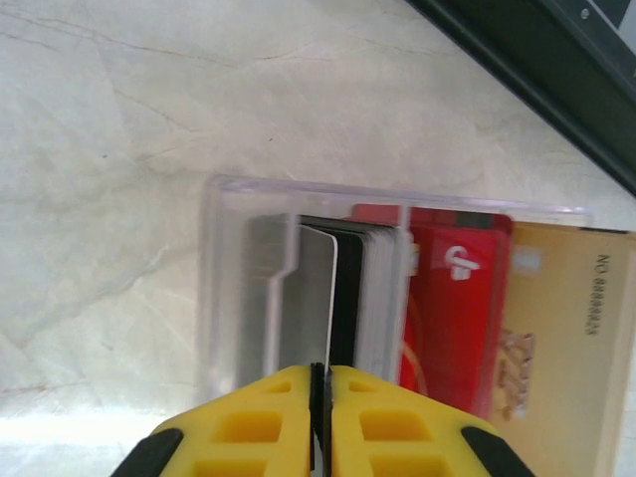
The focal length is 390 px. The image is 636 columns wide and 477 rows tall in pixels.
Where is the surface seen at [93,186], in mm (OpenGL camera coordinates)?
(-74, 17, -128)

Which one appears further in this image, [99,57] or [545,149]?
[545,149]

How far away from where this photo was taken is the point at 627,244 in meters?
0.119

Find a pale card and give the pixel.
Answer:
(317, 288)

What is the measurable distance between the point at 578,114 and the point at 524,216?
5.7 centimetres

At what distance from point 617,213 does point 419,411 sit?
0.240 m

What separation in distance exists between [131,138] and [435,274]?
110 mm

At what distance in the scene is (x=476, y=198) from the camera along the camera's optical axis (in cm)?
19.2

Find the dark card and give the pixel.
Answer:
(343, 288)

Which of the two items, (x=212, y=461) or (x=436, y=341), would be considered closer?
(x=212, y=461)

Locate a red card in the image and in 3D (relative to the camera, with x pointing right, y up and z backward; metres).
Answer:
(453, 288), at (0.043, -0.016, -0.123)

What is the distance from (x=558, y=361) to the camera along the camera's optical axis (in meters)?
0.130

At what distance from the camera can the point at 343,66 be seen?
0.514ft

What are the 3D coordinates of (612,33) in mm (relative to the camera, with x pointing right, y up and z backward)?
(118, 82, -157)

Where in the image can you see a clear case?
(215, 298)

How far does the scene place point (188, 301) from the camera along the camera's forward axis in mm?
144

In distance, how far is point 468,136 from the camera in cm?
18.6

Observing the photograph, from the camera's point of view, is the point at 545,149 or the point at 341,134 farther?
the point at 545,149

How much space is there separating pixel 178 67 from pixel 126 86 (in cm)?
1.8

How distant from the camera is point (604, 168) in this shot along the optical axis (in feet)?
0.739

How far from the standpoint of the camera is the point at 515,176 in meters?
0.201
